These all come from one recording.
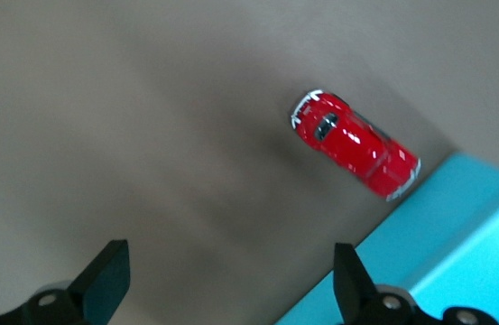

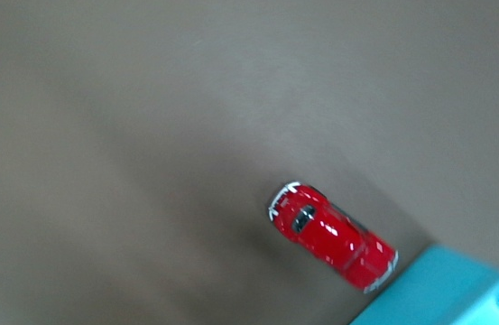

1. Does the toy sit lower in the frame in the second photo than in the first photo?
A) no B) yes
B
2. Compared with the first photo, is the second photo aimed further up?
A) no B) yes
B
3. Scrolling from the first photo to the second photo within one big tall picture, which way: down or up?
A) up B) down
A
